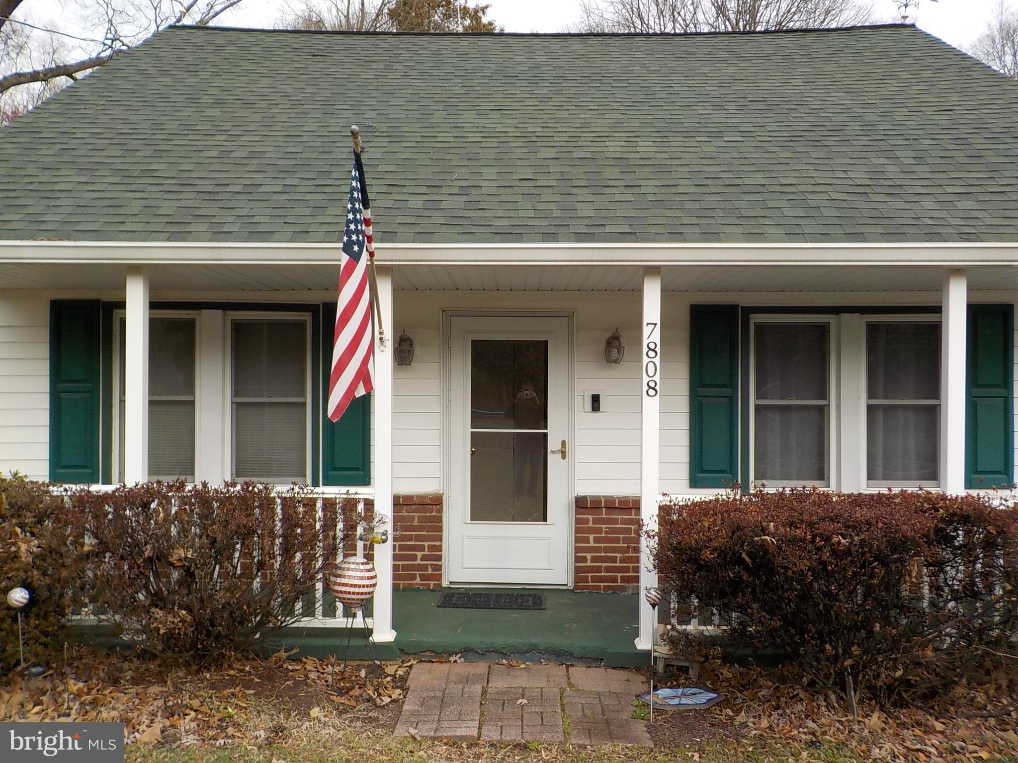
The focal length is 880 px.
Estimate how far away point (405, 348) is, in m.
6.555
